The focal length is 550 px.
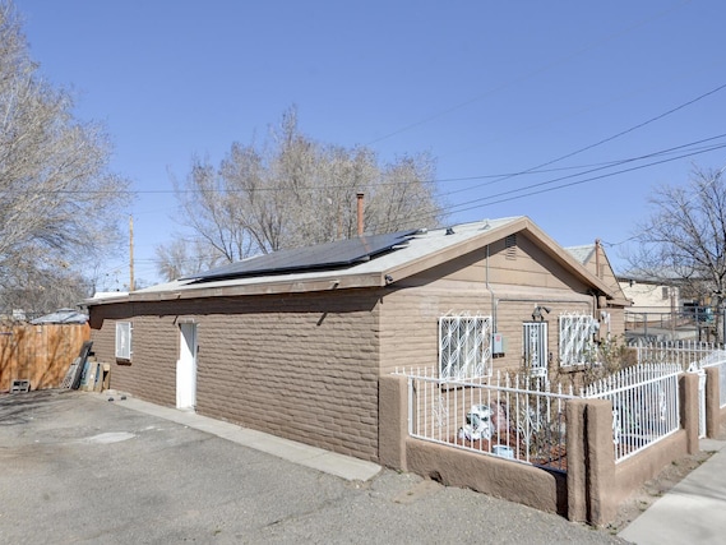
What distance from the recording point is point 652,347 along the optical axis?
43.1 feet

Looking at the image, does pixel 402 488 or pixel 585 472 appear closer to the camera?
pixel 585 472

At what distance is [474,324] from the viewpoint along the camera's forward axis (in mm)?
9134

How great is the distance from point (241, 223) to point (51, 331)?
1131cm

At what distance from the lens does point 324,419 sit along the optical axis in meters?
8.20

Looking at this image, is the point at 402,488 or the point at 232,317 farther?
the point at 232,317

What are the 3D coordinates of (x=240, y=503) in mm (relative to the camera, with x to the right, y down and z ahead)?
(-1351, 2546, 6076)

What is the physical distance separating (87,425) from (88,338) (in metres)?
7.21

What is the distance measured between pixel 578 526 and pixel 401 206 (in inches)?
818

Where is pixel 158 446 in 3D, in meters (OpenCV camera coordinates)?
(-3.22, 2.74, 8.71)

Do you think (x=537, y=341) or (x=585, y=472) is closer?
(x=585, y=472)

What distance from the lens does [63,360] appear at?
16.6m

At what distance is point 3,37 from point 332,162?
14690mm

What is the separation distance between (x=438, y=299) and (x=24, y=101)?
27.5ft

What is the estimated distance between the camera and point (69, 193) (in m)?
13.0

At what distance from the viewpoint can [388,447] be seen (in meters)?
7.18

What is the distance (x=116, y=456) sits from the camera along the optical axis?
8201 mm

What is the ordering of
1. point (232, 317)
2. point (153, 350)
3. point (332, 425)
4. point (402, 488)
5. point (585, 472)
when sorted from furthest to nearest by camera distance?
1. point (153, 350)
2. point (232, 317)
3. point (332, 425)
4. point (402, 488)
5. point (585, 472)

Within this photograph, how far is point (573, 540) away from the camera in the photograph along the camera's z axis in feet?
16.2

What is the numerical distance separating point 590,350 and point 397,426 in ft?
19.9

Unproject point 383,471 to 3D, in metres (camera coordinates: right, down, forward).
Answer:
(0.26, 2.55, 7.04)

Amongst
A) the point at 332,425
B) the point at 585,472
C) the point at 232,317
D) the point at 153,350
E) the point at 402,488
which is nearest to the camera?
the point at 585,472

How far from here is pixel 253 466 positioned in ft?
24.3
